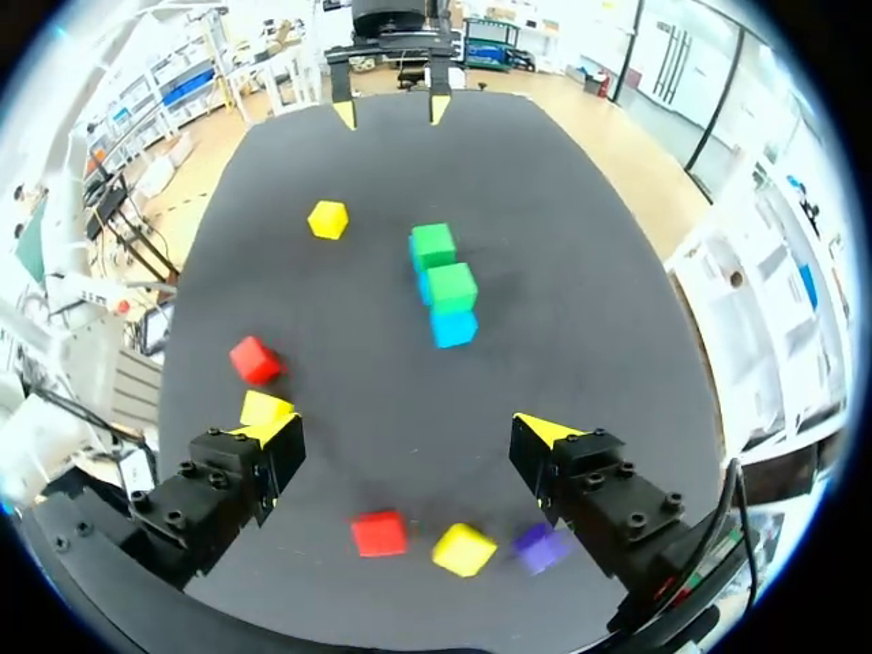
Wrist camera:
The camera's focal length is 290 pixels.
How should the yellow cube @ (x=329, y=218) be displaced, using the camera's left/right, up/down and forward/back directions, so that it sits where the red cube @ (x=379, y=532) is? Answer in cm. No need to be exact.
7 centimeters right, then 26 centimeters down, then 13 centimeters back
How far should the green cube @ (x=453, y=286) move left/right, up/down and forward/back, in the camera's frame, to reach where the red cube @ (x=379, y=532) is? Answer in cm. No need to be exact.
5 centimeters left, then 17 centimeters down, then 5 centimeters back
Is the gripper opening of 6.7 centimeters wide enough to fit around the green cube @ (x=453, y=286)?
yes
